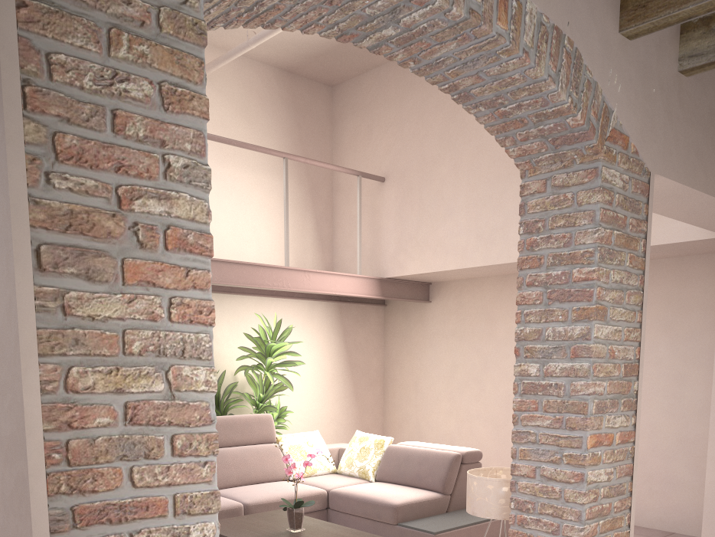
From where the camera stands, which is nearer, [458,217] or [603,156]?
[603,156]

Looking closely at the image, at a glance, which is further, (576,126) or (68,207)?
(576,126)

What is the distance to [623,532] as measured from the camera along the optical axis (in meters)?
3.01

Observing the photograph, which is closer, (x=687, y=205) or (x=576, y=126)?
(x=576, y=126)

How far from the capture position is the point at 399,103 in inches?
288

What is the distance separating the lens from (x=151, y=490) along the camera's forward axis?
5.13 ft

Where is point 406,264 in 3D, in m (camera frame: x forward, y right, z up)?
(7.04, 0.48, 0.03)

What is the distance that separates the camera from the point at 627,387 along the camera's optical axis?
307 centimetres

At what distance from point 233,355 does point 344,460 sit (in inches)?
63.1

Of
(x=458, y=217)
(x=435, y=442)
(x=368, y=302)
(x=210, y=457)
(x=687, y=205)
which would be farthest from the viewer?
(x=368, y=302)

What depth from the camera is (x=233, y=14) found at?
2.18m

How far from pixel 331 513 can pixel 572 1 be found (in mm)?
3868

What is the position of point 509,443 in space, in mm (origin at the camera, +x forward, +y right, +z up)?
(6679, 1510, -1684)

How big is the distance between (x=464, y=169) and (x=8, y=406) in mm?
5517

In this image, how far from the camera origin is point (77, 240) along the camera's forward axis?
5.06 feet

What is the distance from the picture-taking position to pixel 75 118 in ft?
5.15

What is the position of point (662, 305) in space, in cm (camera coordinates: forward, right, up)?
(575, 249, -29)

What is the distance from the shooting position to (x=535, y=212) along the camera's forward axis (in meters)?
3.19

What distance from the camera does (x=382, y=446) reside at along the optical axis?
5.83m

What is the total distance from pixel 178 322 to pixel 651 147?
2427 mm

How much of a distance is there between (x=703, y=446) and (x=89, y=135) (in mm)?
5236

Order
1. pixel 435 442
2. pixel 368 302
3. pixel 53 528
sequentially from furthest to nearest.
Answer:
pixel 368 302 > pixel 435 442 > pixel 53 528

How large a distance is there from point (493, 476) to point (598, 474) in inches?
32.4
